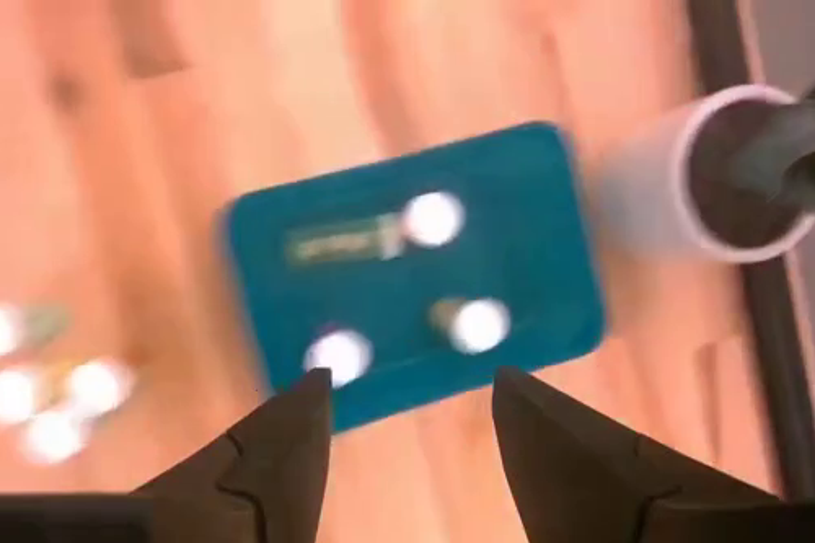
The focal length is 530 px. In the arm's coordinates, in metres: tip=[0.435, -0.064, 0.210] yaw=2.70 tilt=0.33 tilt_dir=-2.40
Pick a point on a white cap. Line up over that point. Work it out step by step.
White cap: at (341, 351)
Where the gripper would land: (342, 310)
Gap right in the image ≈ -0.003 m
Gap up in the image ≈ -0.018 m
Image right, in the arm's axes = (cos(yaw), sin(yaw)) = (cos(2.70), sin(2.70)) = (-0.904, 0.427)
Image up, in the arm's axes = (-sin(yaw), cos(yaw)) = (-0.427, -0.904)
Move = gap right · image right + gap up · image up = -0.003 · (-0.904, 0.427) + (-0.018) · (-0.427, -0.904) = (0.010, 0.015) m
Goal = tip + move = (0.435, -0.064) + (0.010, 0.015) = (0.445, -0.049) m
Length of the move = √(0.010² + 0.015²) = 0.018 m
Already lined up (within 0.02 m)? 0.018 < 0.02, so yes
